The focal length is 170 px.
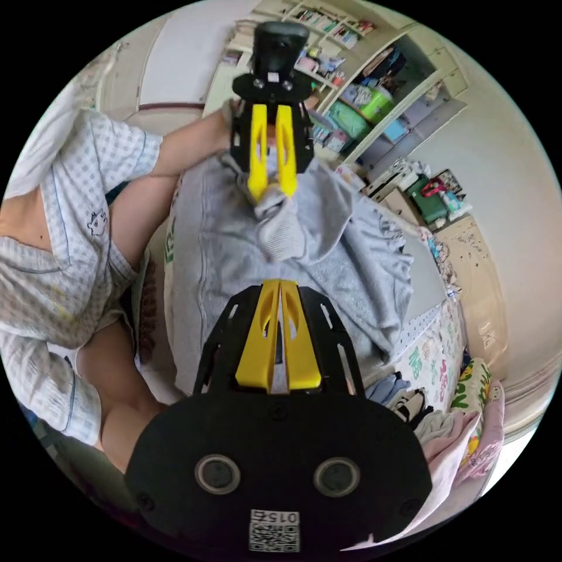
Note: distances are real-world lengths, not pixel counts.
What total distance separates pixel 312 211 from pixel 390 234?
1.351 ft

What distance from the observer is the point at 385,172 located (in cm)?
153.2

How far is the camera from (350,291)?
11.90 inches

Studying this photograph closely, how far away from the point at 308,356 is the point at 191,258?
0.746 ft

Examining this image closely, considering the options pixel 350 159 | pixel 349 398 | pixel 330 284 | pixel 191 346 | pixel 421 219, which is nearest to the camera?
pixel 349 398

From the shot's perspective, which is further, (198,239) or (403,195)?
(403,195)

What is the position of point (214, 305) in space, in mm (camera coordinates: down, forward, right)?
(29, 205, -85)

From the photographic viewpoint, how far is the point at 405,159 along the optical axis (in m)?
1.274

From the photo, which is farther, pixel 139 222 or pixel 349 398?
pixel 139 222

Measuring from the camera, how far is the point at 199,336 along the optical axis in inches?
7.88

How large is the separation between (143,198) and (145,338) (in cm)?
52.8

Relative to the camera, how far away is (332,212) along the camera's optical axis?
0.345 metres

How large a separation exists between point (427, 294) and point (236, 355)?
96.5 cm

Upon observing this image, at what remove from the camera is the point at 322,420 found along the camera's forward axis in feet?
0.135

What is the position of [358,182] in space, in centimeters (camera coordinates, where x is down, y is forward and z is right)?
(-127.1, 171.8, 99.2)

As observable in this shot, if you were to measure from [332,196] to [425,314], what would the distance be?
64.1cm

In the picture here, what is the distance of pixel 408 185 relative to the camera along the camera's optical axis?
144.7 cm

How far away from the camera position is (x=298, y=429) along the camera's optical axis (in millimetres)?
39

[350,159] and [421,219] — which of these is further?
[350,159]

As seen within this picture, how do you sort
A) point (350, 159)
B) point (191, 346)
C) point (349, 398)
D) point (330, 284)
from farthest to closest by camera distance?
1. point (350, 159)
2. point (330, 284)
3. point (191, 346)
4. point (349, 398)

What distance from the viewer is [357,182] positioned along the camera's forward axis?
1.722m

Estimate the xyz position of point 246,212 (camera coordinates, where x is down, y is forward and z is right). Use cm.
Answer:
(-11.7, 25.7, -5.5)

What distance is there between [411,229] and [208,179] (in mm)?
1390
